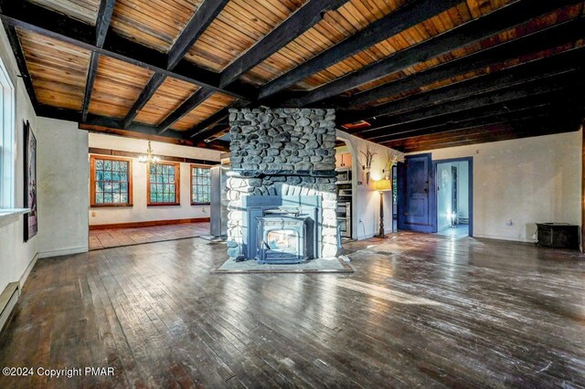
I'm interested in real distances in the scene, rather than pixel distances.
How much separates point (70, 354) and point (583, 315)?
4.33 metres

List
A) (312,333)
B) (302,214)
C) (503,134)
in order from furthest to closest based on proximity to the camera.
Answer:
1. (503,134)
2. (302,214)
3. (312,333)

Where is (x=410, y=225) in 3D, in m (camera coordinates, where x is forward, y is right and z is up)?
(8.08, 3.85, -1.00)

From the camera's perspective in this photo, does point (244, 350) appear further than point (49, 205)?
No

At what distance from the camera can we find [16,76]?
113 inches

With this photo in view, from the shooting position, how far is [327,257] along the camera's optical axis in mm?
4281

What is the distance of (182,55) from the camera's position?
2705 millimetres

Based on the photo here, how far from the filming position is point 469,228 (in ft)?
23.1

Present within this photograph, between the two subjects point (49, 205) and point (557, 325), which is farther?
point (49, 205)

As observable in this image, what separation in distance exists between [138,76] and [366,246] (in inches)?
205

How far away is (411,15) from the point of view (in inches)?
86.2

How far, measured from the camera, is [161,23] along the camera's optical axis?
2459 millimetres

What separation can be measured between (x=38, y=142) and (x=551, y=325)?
7552 millimetres

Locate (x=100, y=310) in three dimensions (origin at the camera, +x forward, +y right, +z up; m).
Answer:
(2.47, -1.91, -1.15)

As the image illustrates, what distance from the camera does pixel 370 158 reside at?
6.68 meters

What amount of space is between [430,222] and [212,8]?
7.77 metres

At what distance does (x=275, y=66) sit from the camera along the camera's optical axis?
10.7ft

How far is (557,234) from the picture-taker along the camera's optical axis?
530 centimetres

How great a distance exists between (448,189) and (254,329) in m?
9.25

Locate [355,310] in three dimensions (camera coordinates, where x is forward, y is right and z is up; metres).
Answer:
(2.46, 0.62, -1.15)

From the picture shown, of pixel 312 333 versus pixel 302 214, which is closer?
pixel 312 333

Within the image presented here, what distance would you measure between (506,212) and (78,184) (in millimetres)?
9916

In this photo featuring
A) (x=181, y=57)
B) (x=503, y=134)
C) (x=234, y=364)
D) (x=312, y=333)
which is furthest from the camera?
(x=503, y=134)
